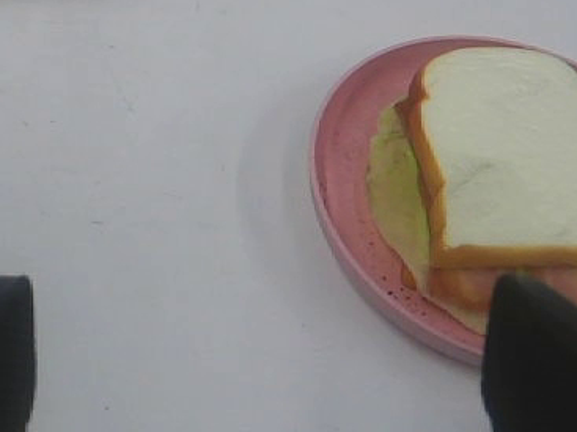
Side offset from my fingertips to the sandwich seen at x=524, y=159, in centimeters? 14 centimeters to the right
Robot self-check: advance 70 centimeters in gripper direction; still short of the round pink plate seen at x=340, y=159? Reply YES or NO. NO
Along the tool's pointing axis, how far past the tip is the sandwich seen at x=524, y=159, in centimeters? 26 centimeters
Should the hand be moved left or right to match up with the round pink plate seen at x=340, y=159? right
